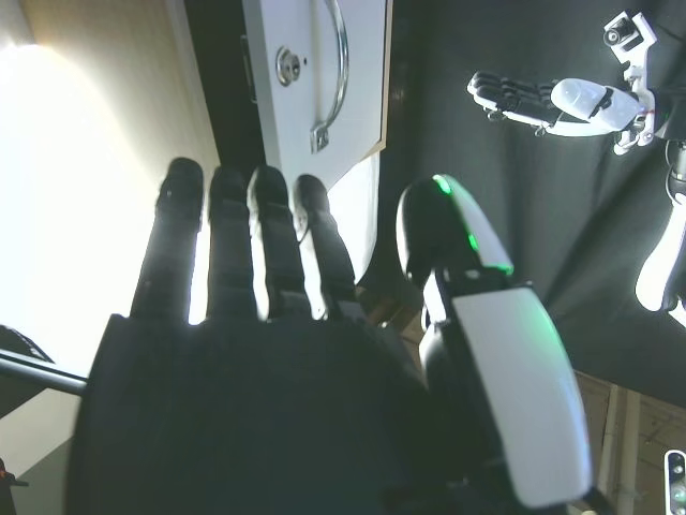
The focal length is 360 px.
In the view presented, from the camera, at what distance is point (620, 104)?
38.2 cm

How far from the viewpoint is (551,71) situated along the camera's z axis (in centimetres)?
77.5

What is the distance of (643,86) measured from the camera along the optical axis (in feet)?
1.46

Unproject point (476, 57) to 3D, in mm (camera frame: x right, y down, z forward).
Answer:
(287, -530, 826)

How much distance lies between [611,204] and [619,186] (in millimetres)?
46

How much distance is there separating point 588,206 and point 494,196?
0.23m

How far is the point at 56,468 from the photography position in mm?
1588

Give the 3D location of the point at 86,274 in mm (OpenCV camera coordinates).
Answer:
(-314, -11, 411)

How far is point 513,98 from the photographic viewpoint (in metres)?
0.46

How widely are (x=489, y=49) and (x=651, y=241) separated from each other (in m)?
0.60

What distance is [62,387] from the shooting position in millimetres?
399

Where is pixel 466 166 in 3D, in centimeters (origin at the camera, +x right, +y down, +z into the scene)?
(30.8, -31.8, 97.6)

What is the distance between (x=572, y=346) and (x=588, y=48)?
81.5 cm

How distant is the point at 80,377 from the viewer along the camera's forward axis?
406 millimetres

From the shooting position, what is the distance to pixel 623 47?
46.6 cm

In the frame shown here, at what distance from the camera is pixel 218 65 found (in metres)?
0.24

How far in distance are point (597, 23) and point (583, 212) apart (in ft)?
1.35

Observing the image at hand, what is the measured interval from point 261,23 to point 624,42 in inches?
20.47
